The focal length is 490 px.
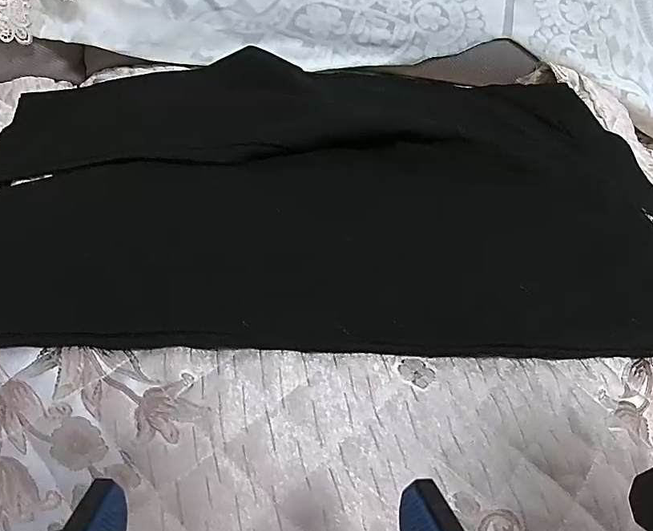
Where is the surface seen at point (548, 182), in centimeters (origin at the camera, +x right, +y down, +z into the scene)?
(17.4, -7.0, 35.7)

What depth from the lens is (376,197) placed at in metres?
0.304

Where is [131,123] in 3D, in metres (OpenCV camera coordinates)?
(-0.150, -0.119, 0.362)

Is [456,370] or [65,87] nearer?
[456,370]

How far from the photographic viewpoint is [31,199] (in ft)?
0.943

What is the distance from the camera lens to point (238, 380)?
0.200 meters

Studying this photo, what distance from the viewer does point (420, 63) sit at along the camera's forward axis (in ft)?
1.722

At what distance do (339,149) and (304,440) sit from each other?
0.225 metres

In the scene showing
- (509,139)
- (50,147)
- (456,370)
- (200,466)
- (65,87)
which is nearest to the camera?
(200,466)

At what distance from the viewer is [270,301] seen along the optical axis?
9.11 inches

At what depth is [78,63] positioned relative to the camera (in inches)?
20.23

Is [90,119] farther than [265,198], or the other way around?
[90,119]

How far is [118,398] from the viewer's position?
186mm

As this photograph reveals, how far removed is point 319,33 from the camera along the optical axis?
0.486 m

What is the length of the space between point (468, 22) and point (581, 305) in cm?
37.9

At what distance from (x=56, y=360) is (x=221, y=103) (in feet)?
0.842

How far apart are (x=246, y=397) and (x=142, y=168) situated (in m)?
0.192

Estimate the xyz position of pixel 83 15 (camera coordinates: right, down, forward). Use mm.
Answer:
(-250, -289, 446)

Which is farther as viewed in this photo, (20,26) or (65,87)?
(65,87)

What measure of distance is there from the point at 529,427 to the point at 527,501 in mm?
36

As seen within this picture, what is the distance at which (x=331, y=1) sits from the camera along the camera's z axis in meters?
0.469

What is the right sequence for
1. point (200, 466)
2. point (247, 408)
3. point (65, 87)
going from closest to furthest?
1. point (200, 466)
2. point (247, 408)
3. point (65, 87)

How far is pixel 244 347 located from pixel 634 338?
21.8 centimetres
